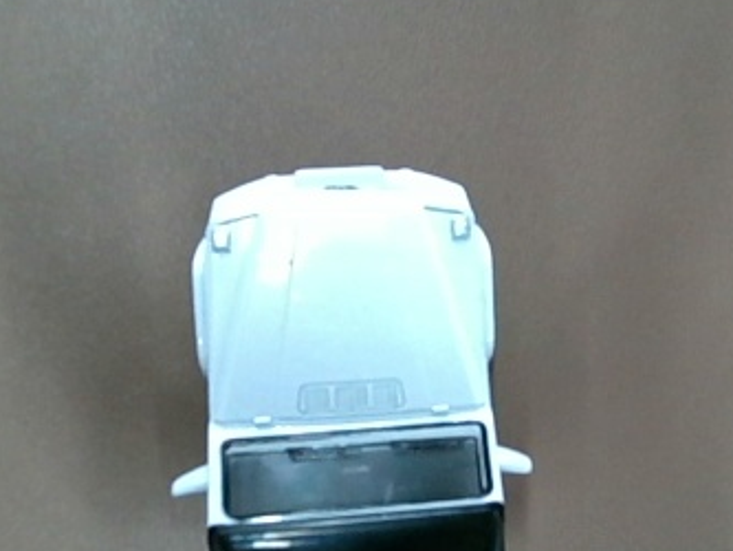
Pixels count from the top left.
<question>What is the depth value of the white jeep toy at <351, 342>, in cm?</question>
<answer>13.9 cm</answer>
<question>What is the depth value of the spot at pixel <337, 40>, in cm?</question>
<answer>16.6 cm</answer>
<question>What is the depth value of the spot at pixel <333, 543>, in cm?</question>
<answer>12.8 cm</answer>
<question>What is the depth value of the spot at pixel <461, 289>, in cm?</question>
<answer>14.3 cm</answer>
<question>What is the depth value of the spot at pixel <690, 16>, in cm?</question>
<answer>17.1 cm</answer>
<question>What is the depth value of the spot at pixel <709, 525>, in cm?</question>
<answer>17.8 cm</answer>
